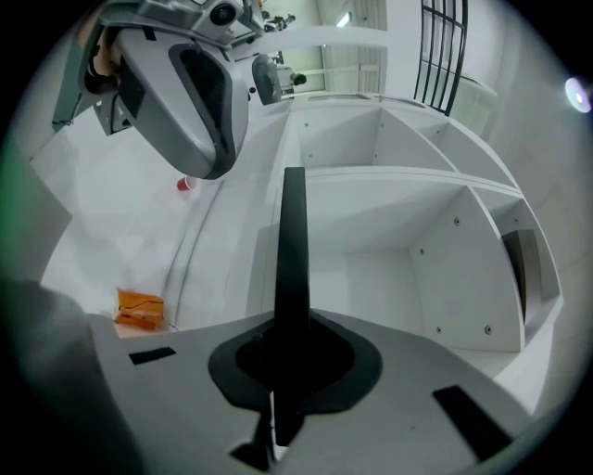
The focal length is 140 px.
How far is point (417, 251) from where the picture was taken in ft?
1.01

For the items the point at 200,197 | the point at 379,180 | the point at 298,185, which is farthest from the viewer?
the point at 200,197

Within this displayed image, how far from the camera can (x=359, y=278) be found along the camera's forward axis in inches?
13.57

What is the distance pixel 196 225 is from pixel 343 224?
607 mm

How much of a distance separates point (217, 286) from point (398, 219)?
1.743 ft

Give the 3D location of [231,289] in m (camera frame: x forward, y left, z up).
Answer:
(0.394, 0.210, -0.176)

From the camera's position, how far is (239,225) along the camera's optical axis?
0.51 meters

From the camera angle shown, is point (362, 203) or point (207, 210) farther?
point (207, 210)

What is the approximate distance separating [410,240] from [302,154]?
1.676 feet

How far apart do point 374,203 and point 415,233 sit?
0.572 ft

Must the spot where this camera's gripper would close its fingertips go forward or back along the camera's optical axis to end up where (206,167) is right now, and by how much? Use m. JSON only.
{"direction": "back", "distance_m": 0.043}

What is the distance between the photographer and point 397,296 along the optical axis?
0.989ft

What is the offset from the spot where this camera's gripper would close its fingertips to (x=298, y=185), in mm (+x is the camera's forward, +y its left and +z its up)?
(9, -7, 95)

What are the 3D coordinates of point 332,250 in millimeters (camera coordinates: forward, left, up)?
(364, -90, -44)

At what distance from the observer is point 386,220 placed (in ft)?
0.81

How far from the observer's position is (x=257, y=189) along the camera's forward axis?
0.60 meters

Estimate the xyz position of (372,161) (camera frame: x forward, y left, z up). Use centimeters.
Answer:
(53.3, -32.7, 31.5)

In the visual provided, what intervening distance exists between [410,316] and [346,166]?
595mm

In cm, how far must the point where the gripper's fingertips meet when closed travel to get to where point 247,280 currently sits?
34.2

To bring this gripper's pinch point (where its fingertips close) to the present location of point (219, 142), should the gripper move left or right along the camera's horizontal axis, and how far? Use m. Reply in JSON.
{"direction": "left", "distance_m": 0.036}

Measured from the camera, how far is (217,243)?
487 millimetres

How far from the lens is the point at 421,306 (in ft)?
0.89

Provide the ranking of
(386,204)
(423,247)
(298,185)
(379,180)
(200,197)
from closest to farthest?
(298,185), (379,180), (386,204), (423,247), (200,197)

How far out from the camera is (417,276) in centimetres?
30.3

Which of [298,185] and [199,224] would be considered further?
[199,224]

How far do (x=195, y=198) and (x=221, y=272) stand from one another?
1.461 feet
